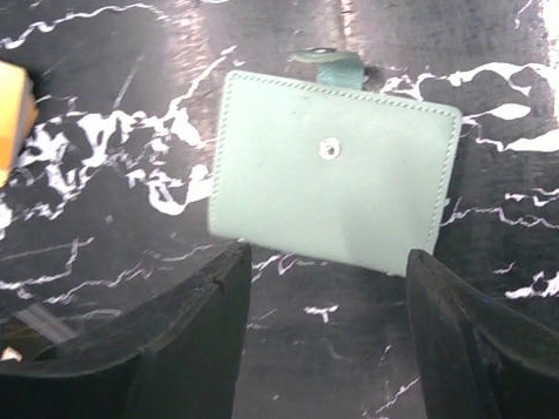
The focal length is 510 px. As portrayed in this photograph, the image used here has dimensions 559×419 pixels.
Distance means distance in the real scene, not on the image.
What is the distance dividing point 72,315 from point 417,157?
21.4cm

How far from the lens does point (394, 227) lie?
214 mm

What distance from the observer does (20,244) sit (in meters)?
0.306

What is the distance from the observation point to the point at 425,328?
0.118 meters

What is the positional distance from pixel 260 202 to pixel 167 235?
6.6cm

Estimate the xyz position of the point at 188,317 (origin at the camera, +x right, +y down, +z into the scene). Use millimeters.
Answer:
(-16, 19, 94)

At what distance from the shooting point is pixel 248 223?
237 mm

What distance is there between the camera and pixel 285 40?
23.7 cm

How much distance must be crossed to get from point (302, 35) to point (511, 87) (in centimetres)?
9.7

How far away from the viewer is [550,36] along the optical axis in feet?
0.651

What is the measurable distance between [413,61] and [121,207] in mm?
168

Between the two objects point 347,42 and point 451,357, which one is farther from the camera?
point 347,42

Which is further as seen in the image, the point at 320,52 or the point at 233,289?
the point at 320,52

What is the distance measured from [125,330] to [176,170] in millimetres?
184

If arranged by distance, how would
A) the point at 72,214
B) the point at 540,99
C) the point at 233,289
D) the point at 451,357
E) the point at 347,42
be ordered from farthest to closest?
the point at 72,214, the point at 347,42, the point at 540,99, the point at 233,289, the point at 451,357

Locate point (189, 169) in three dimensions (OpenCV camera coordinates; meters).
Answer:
(-0.045, -0.020, 0.263)

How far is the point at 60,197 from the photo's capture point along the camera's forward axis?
293mm

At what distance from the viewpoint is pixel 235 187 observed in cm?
23.4

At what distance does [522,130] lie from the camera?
0.207 meters

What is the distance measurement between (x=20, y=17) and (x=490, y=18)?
242 mm

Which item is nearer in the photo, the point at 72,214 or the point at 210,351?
the point at 210,351

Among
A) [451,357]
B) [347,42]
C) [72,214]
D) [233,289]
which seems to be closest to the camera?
[451,357]

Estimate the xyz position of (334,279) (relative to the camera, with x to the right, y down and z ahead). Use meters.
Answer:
(0.027, 0.034, 0.245)
